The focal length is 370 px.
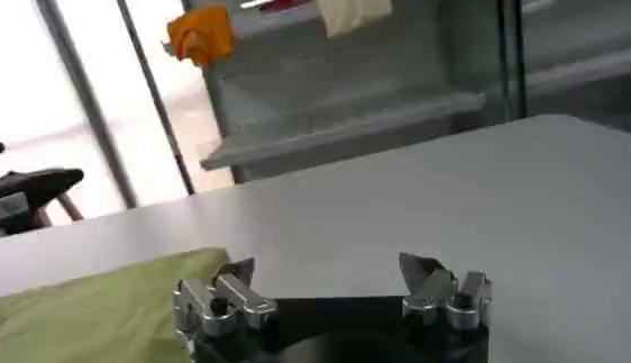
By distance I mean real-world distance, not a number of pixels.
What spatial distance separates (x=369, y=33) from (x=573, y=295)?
132.5cm

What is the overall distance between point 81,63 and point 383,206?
187.5 centimetres

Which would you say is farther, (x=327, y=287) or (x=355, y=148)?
(x=355, y=148)

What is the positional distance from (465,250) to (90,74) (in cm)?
197.3

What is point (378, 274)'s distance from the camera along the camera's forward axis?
12.14 inches

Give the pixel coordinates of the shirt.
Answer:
[80,321]

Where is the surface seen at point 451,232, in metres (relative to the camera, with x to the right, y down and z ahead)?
(0.126, 0.047, 0.341)

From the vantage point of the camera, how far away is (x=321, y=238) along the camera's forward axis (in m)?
0.389

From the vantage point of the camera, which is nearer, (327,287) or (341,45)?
(327,287)

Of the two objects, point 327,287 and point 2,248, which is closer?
point 327,287

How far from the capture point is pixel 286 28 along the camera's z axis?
4.615 feet

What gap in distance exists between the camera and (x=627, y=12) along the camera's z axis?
1338 millimetres

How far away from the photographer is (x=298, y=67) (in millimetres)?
1458

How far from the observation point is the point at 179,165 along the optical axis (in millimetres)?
1115

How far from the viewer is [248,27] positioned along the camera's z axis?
43.16 inches

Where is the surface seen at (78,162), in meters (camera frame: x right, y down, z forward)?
(-1.238, -0.099, 1.942)

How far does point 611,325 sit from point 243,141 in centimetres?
121.8

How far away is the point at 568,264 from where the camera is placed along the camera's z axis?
0.861 feet
